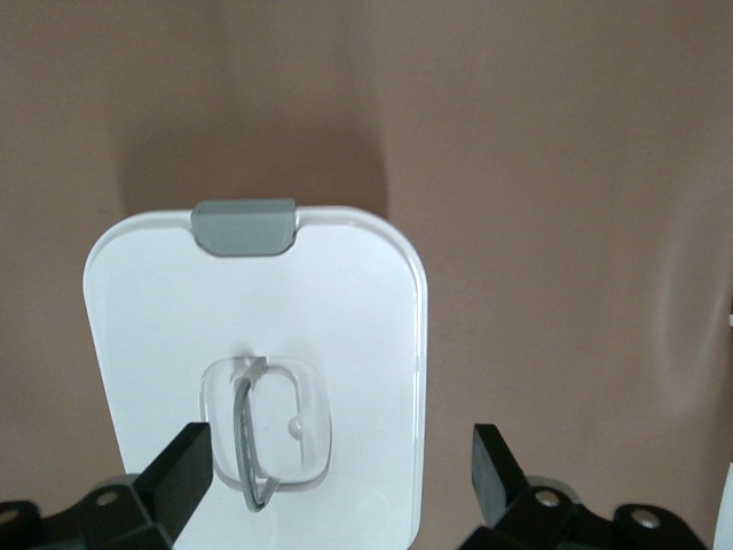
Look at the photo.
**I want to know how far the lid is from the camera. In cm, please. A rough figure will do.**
31 centimetres

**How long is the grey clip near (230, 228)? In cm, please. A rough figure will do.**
6 centimetres

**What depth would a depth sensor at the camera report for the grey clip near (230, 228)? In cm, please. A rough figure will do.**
28 centimetres

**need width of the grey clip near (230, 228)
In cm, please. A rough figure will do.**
3 centimetres

